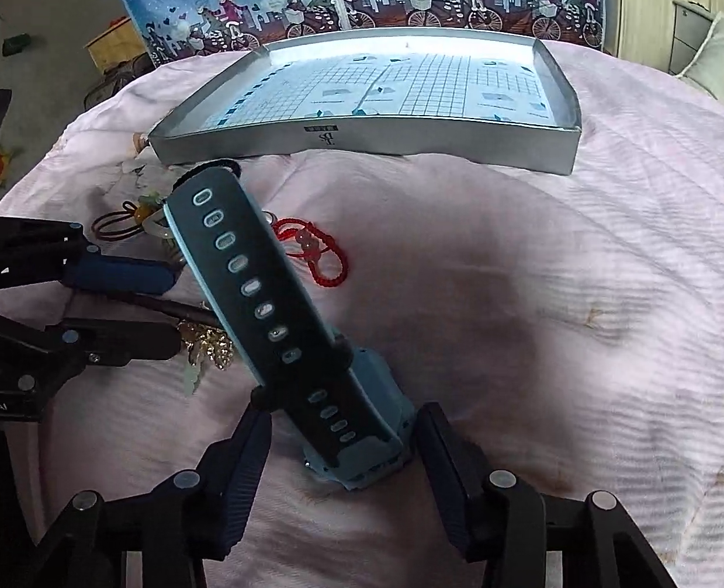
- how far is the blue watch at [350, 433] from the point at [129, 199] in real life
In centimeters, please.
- 29.5 cm
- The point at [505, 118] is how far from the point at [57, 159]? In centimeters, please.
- 56.0 cm
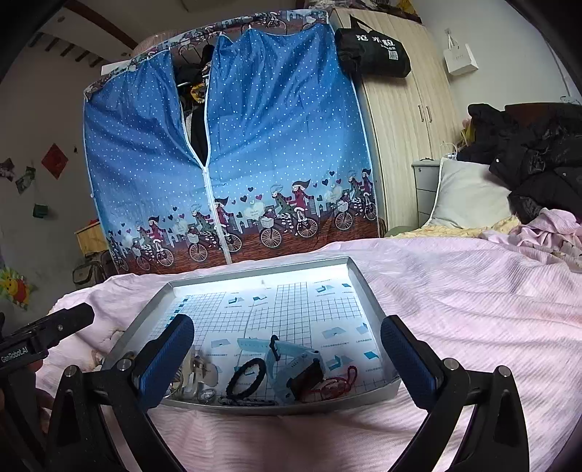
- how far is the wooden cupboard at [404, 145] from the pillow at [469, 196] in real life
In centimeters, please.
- 59.4 cm
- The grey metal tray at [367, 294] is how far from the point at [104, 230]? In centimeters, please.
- 139.9 cm
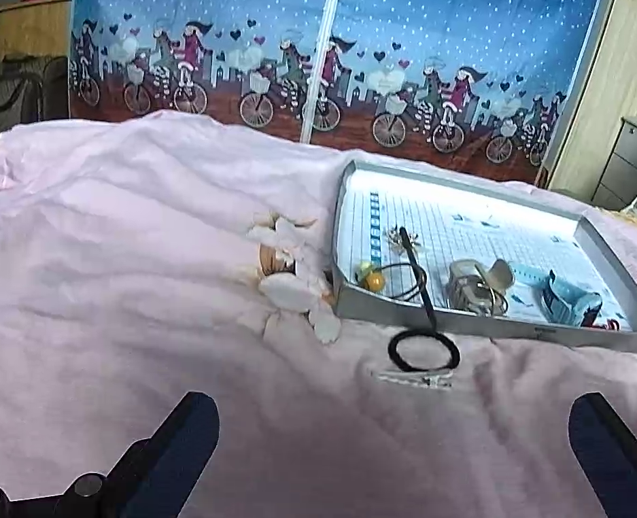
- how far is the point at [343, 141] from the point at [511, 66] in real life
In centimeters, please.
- 52.2 cm
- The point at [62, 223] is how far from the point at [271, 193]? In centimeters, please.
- 23.0 cm
